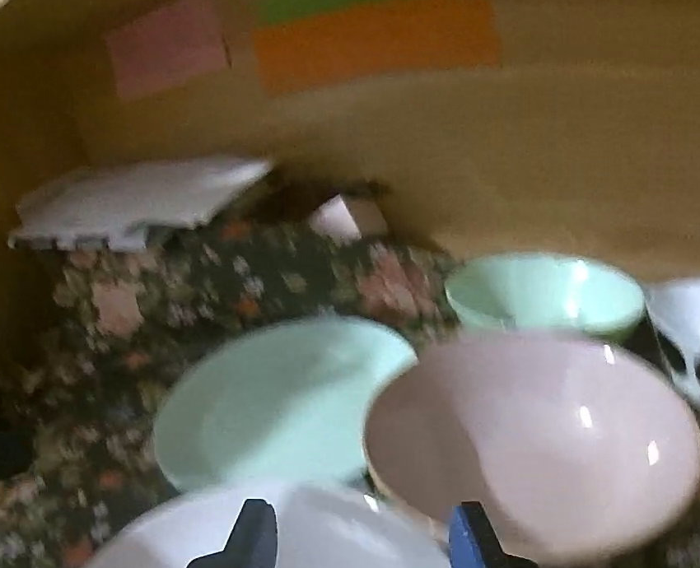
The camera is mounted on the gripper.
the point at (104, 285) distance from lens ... 40.4 centimetres
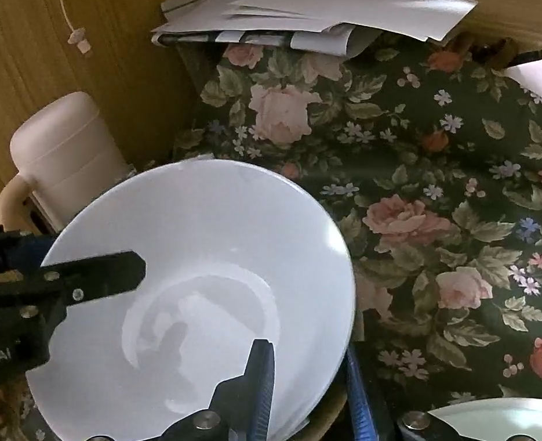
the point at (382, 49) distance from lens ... 21.4 centimetres
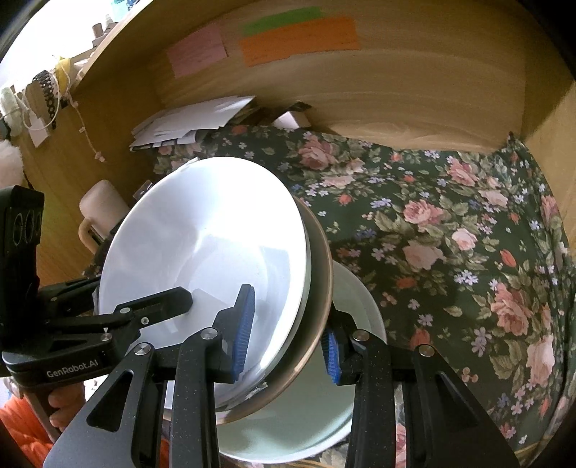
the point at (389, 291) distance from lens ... 18.8 centimetres
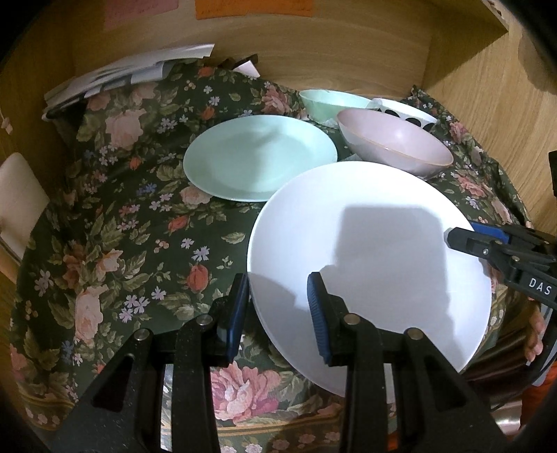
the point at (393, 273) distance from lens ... 14.6 centimetres
